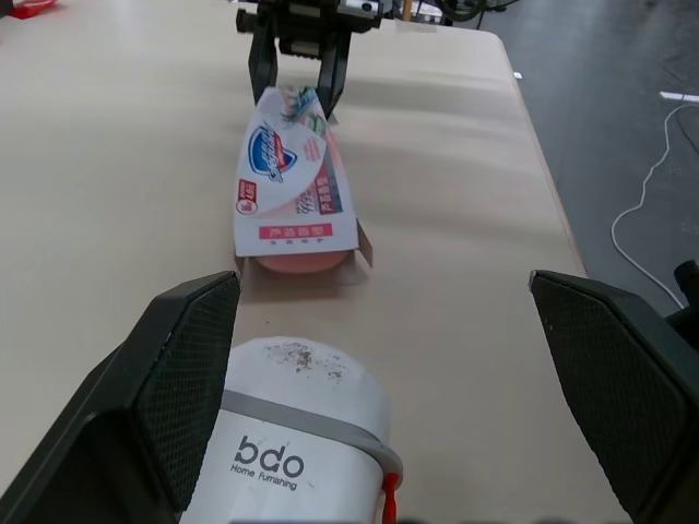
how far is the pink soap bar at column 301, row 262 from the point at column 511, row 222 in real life 141 mm.
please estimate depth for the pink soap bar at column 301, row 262 208 mm.
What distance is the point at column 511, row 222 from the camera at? 269 mm.
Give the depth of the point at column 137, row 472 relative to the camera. 60 mm.
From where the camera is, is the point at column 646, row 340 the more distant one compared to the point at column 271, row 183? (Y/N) N.
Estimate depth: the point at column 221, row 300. 89 mm.
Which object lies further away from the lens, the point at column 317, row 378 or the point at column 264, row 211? The point at column 264, row 211.
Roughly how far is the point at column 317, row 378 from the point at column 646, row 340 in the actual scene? 99 mm.
